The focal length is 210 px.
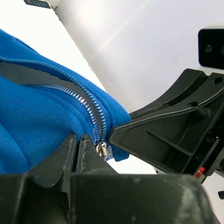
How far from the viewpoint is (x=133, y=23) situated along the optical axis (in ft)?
2.174

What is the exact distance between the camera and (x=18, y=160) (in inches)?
5.22

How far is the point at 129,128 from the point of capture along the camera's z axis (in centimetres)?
16.9

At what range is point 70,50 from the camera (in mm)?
686

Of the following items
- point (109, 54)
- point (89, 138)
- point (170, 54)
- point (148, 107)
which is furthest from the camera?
point (109, 54)

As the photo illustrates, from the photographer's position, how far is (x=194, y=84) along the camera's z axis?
215mm

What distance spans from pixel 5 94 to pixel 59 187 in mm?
113

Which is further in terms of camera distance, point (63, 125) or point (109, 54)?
point (109, 54)

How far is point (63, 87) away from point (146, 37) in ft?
1.807

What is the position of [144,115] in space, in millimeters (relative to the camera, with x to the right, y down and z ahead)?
(28, 3, 186)

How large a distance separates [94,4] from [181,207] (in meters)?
0.780

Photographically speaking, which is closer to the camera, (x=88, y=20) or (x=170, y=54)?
(x=170, y=54)

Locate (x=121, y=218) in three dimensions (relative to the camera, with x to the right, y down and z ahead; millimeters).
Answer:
(1, 15, 30)

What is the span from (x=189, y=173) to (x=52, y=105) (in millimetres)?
132

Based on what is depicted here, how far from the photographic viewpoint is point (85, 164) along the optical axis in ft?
0.296

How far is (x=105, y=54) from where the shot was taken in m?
0.735

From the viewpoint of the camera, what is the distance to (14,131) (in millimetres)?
143
